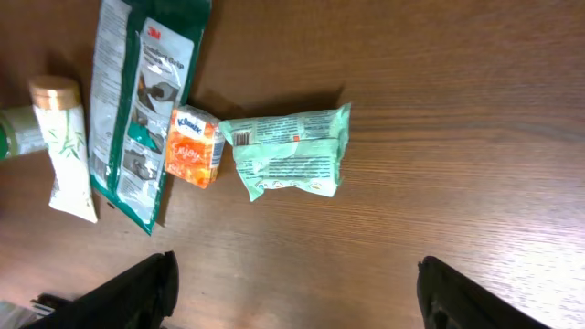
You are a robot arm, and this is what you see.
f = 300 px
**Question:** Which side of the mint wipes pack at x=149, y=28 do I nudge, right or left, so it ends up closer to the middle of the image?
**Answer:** left

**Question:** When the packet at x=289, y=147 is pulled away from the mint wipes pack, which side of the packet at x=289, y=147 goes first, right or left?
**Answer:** right

